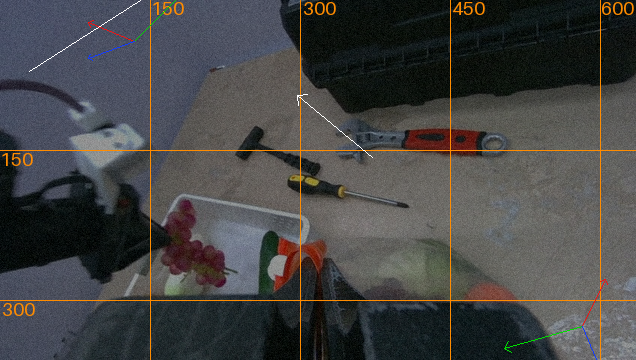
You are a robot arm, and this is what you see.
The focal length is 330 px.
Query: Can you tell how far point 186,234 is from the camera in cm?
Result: 41.2 centimetres.
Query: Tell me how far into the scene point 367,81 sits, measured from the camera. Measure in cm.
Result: 47.5 centimetres.
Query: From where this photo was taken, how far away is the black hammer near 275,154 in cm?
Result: 60.4 centimetres.
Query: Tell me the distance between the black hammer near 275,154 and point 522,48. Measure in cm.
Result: 41.0 centimetres.
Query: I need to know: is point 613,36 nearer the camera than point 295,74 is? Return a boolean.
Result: True
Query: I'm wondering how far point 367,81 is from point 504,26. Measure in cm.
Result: 18.6 centimetres.
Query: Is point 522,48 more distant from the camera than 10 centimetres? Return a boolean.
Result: True
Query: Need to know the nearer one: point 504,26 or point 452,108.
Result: Point 504,26.
